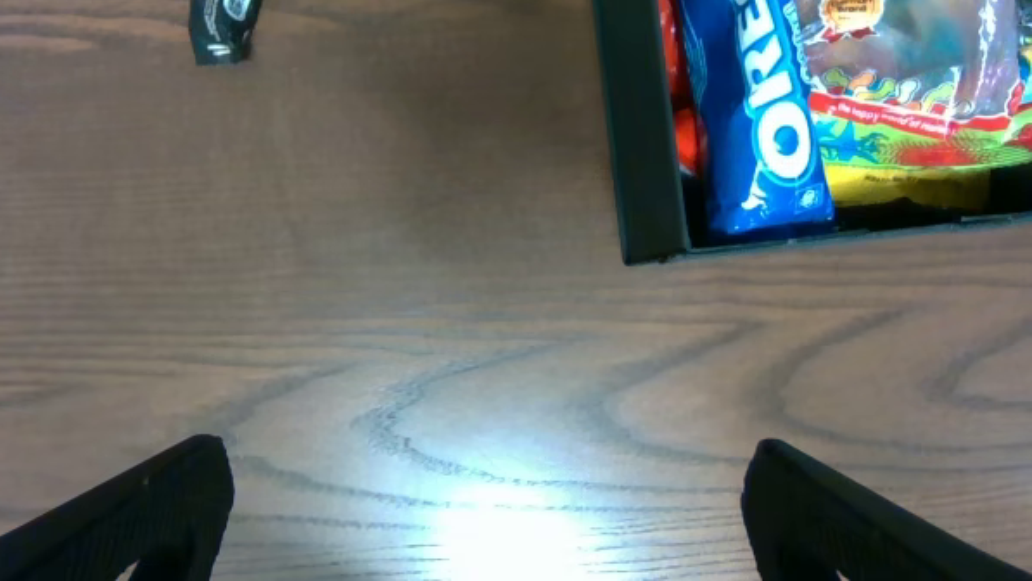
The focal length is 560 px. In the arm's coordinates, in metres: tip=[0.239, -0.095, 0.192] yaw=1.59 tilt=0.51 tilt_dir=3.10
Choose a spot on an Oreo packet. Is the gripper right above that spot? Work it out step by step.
Oreo packet: pixel (764, 173)
Where the gripper would land: (467, 356)
Gap right in the picture ~ 0.115 m
Gap up in the picture ~ 0.079 m
Picture right, in the arm's axes = (cos(yaw), sin(yaw)) = (cos(1.59), sin(1.59)) = (-0.019, 1.000)
Picture up, in the arm's axes = (-sin(yaw), cos(yaw)) = (-1.000, -0.019)
Move = gap right * picture right + gap up * picture up = 0.115 * (-0.019, 1.000) + 0.079 * (-1.000, -0.019) = (-0.081, 0.113) m
Target = tip + move = (0.239, -0.095) + (-0.081, 0.113) = (0.158, 0.018) m
Distance to move = sqrt((-0.081)**2 + 0.113**2) = 0.139 m
Lined up (within 0.02 m)? 0.139 >= 0.02, so no
